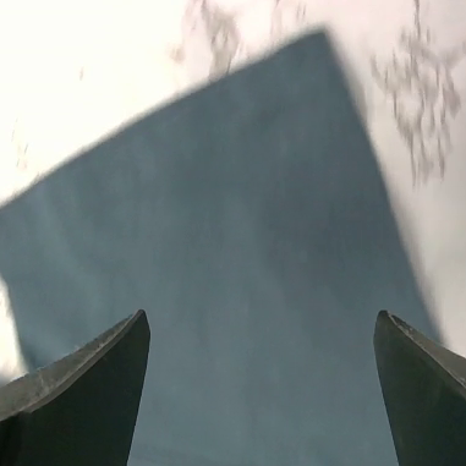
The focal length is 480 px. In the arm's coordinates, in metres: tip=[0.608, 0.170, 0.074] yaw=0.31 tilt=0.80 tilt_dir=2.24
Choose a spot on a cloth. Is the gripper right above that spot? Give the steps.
Cloth: at (233, 217)
Spot straight below the gripper: (303, 296)
Error right in the image ~ -0.029 m
Error up in the image ~ 0.033 m
Image right, in the arm's axes = (cos(yaw), sin(yaw)) = (cos(0.31), sin(0.31)) = (0.952, 0.305)
Image up, in the arm's axes = (-sin(yaw), cos(yaw)) = (-0.305, 0.952)
Move = error right * image right + error up * image up = -0.029 * (0.952, 0.305) + 0.033 * (-0.305, 0.952) = (-0.038, 0.023) m
Target = tip + move = (0.608, 0.170) + (-0.038, 0.023) = (0.570, 0.193) m
Length of the move = sqrt((-0.038)**2 + 0.023**2) = 0.044 m
Lined up (within 0.02 m)? 0.044 >= 0.02, so no
